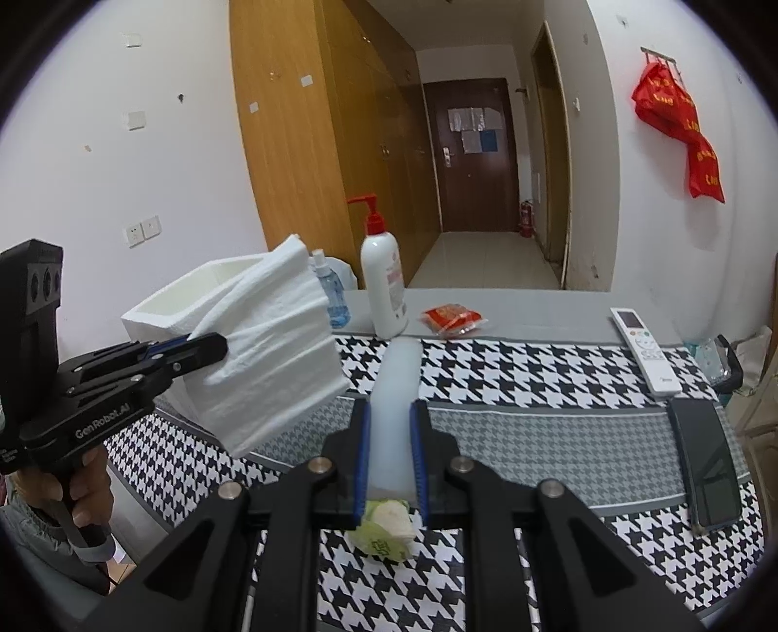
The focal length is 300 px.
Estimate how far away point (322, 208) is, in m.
1.427
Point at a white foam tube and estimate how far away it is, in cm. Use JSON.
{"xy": [390, 470], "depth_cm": 9.1}
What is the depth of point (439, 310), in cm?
43.2
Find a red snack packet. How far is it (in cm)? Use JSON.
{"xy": [450, 321], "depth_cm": 40.1}
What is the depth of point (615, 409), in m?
0.242
